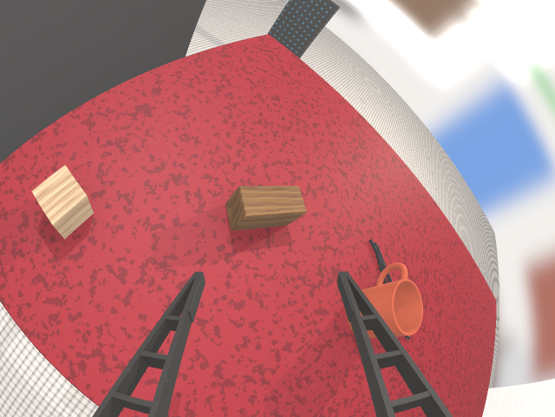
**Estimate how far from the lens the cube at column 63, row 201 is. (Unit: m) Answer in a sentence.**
In this image, the depth of the cube at column 63, row 201 is roughly 0.166 meters.

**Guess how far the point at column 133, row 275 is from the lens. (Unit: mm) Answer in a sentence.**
The distance between the lens and the point at column 133, row 275 is 213 millimeters.

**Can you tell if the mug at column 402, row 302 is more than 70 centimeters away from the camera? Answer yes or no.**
No

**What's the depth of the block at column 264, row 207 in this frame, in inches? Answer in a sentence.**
The range from the camera to the block at column 264, row 207 is 10.4 inches.

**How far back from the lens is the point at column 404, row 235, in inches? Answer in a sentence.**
Seen from the camera, the point at column 404, row 235 lies at a depth of 18.0 inches.

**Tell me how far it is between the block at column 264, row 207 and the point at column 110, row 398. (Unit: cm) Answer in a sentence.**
Going straight from the block at column 264, row 207 to the point at column 110, row 398 covers 22.6 centimeters.

